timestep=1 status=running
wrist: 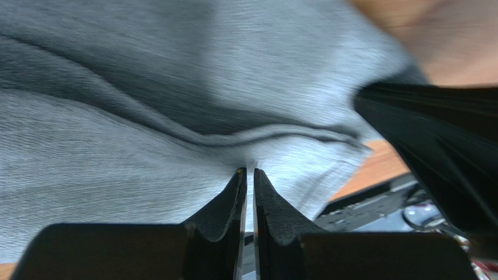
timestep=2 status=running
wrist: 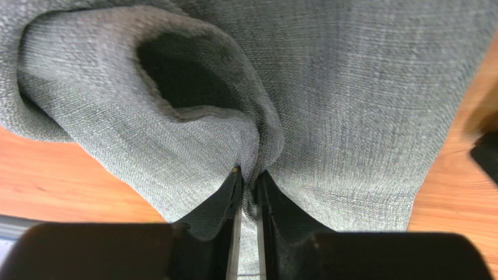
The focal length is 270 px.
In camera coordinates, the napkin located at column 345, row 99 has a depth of 103 millimeters.
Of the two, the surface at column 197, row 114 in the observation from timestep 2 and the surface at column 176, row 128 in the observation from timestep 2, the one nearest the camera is the surface at column 197, row 114 in the observation from timestep 2.
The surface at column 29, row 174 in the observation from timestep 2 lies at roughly 227 millimeters from the camera.
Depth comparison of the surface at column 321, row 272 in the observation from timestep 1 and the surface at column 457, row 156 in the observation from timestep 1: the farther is the surface at column 457, row 156 in the observation from timestep 1.
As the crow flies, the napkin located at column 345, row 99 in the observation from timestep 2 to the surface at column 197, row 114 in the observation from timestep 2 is 58 millimeters.
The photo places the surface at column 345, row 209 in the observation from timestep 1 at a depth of 332 millimeters.
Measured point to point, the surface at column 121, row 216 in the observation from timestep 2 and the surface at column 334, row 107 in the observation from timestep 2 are 238 millimeters apart.
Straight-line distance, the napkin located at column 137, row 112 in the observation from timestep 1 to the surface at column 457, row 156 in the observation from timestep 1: 132 millimeters.
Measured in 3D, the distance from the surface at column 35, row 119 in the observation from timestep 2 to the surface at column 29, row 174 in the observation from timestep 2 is 137 millimeters.
